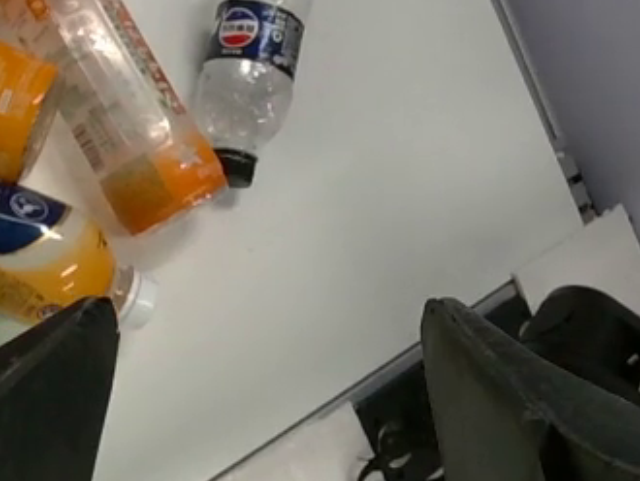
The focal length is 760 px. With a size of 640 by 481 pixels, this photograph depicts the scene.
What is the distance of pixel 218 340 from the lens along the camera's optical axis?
46.1 cm

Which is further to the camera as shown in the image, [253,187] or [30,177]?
[253,187]

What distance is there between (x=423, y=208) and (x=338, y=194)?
84 mm

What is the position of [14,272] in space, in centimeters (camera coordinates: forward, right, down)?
(34.2, -14.0, 1.5)

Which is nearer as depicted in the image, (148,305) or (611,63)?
(148,305)

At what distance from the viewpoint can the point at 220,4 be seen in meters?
0.474

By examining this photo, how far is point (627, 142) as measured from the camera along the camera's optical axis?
717 mm

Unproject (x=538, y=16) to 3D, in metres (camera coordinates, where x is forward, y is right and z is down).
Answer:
(0.733, 0.210, -0.216)

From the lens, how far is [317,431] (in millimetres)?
489

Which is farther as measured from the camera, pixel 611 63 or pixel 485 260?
pixel 611 63

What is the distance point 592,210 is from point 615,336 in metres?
0.309

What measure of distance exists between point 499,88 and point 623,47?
12.1 cm

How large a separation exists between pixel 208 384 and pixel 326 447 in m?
0.094

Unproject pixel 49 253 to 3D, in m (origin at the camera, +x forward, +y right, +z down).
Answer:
(0.348, -0.125, 0.006)

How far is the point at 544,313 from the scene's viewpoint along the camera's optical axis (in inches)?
19.00

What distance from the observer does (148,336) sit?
43.5 cm

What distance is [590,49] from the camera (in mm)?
711

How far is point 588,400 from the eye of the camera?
0.304ft

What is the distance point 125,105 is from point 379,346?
0.819 ft

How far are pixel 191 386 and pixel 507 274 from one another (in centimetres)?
30.4

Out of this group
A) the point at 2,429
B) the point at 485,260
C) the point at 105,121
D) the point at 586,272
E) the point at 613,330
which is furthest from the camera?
the point at 586,272

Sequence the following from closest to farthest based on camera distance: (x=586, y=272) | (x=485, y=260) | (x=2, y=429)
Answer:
(x=2, y=429), (x=485, y=260), (x=586, y=272)

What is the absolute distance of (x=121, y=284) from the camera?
386 mm
